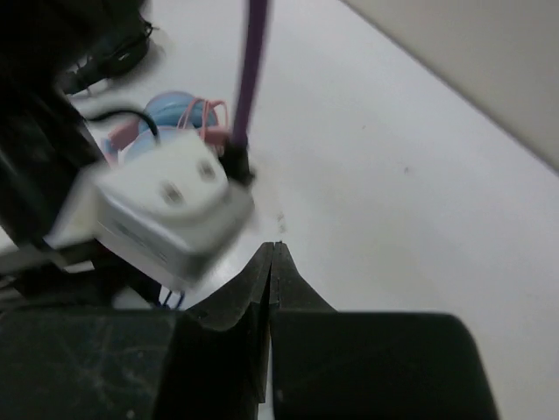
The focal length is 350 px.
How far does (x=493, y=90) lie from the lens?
424mm

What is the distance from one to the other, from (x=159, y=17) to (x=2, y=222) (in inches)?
20.68

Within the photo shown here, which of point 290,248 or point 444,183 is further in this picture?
point 444,183

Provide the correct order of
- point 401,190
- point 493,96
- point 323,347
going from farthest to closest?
point 493,96 > point 401,190 > point 323,347

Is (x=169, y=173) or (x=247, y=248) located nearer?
(x=169, y=173)

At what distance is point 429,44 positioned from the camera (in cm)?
47.1

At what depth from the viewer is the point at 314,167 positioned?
0.422 m

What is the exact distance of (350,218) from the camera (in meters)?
0.388

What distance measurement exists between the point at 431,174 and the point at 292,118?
0.190 m

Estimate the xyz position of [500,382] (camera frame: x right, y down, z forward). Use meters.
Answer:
(0.202, 0.158, 0.307)

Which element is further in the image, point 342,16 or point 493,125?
point 342,16

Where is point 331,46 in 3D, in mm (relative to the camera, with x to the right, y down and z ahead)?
(80, -250, 519)

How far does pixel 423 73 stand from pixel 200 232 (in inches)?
19.51

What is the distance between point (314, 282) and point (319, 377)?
1.099ft

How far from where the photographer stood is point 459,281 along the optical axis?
0.350m

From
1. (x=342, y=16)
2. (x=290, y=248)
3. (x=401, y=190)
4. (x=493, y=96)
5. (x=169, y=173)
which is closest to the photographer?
(x=169, y=173)

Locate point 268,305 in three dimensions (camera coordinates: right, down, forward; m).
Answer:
(-0.003, 0.023, 0.084)

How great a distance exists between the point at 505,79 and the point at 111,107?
0.514 metres

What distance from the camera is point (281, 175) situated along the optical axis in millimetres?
419

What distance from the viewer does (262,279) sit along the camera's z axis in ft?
0.331

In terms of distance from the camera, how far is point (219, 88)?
49.0cm

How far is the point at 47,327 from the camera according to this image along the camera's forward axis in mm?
34

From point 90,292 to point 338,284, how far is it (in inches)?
9.32
